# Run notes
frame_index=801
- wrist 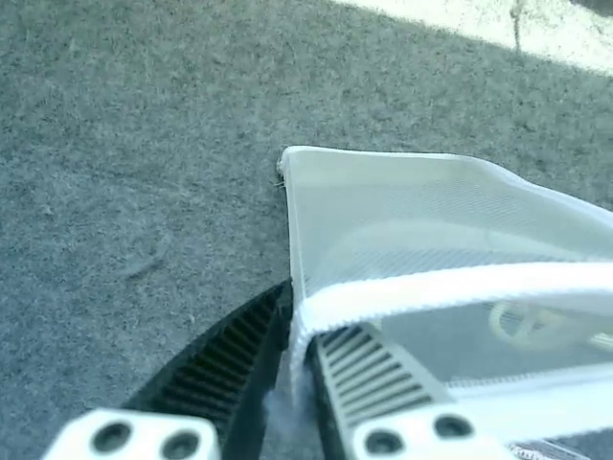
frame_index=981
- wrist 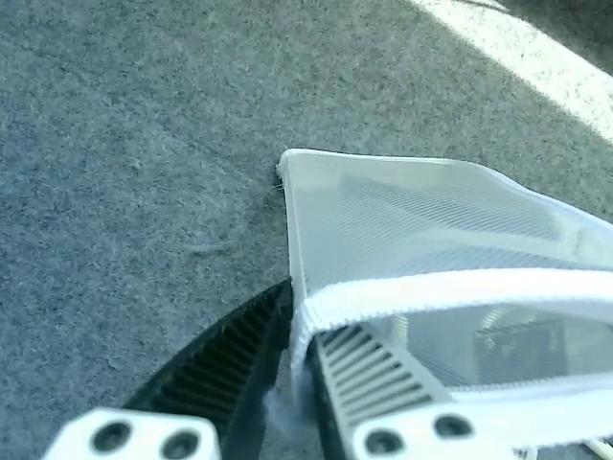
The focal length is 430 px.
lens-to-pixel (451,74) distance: 30.8 cm
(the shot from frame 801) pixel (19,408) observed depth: 28.9 cm
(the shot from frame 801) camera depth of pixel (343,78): 29.8 cm
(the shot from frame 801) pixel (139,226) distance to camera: 29.3 cm
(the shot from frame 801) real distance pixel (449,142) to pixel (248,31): 15.8 cm
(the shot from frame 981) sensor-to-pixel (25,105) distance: 28.9 cm
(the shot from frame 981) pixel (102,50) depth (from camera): 29.3 cm
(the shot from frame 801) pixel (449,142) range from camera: 29.8 cm
